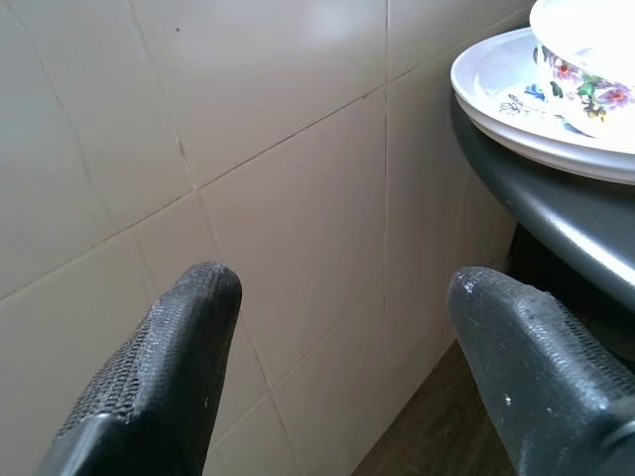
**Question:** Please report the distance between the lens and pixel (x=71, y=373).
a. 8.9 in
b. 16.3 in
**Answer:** a. 8.9 in

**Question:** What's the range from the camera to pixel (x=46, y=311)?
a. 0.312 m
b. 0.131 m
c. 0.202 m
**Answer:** c. 0.202 m

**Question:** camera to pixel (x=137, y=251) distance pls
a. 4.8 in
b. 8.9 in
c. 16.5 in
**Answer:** b. 8.9 in

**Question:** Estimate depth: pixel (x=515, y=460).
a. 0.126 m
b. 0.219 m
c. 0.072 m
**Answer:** c. 0.072 m

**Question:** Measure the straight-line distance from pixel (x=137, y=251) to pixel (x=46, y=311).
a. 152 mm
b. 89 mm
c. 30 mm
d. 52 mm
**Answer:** d. 52 mm

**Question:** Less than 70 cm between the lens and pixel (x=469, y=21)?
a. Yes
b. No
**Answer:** a. Yes

